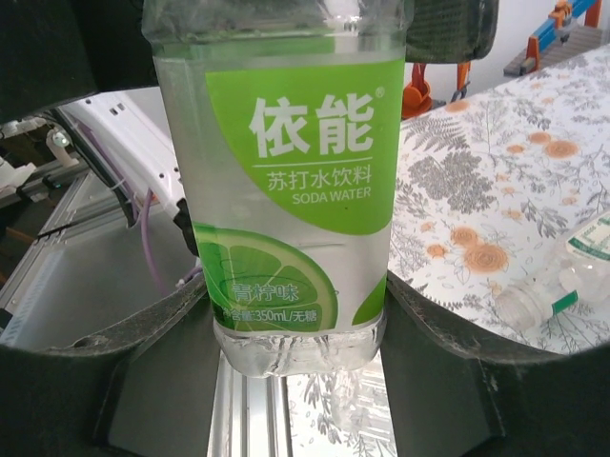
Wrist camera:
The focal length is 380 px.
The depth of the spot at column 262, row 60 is 7.4 cm.
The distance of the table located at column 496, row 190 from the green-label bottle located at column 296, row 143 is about 49.1 cm.
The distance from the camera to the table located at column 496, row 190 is 50.0 cm.
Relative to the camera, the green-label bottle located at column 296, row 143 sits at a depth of 8.2 cm.
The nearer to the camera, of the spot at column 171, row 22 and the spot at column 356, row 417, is the spot at column 171, row 22.
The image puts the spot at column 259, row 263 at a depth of 9.7 cm.
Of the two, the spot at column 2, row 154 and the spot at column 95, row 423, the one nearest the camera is the spot at column 95, row 423.
